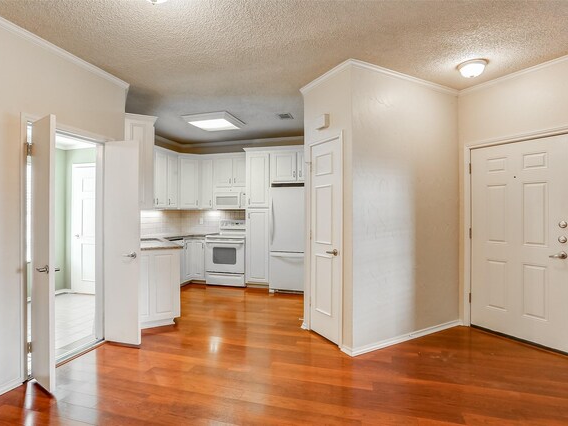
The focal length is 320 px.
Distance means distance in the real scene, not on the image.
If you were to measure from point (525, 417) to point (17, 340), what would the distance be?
3.76 meters

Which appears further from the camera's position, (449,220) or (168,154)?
(168,154)

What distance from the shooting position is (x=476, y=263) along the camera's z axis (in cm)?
382

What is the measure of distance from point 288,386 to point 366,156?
220cm

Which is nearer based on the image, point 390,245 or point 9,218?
point 9,218

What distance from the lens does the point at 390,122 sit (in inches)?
133

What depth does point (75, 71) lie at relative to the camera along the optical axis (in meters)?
3.05

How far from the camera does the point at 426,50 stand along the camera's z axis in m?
2.95

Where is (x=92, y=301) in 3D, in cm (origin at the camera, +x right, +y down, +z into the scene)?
(-304, 140, 508)

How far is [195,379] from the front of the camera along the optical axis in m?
2.63

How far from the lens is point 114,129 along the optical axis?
11.4ft

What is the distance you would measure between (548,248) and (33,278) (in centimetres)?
471

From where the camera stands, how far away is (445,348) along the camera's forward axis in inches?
128

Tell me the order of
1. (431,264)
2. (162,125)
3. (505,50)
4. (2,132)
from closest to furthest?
(2,132)
(505,50)
(431,264)
(162,125)

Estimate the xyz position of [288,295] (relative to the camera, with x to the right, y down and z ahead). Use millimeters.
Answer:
(74, 1408, 5505)

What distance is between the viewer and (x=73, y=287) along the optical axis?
5.60 m

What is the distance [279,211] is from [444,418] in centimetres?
390

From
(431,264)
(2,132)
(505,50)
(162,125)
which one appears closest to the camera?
(2,132)

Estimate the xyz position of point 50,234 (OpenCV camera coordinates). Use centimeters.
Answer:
(-174, 16, 238)

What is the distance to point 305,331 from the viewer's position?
12.3 ft

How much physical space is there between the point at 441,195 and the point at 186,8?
3.20 meters

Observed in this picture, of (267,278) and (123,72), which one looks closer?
(123,72)

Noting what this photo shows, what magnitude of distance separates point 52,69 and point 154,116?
5.28 ft
